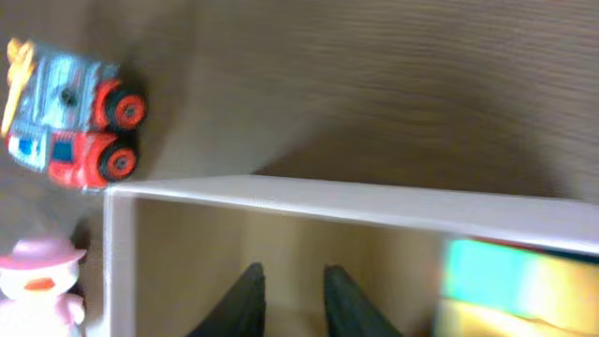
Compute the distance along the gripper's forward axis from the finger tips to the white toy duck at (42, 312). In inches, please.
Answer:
4.7 inches
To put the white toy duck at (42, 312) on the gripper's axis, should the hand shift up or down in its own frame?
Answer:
down
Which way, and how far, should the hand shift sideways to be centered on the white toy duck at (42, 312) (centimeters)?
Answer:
left: 23.0 centimeters
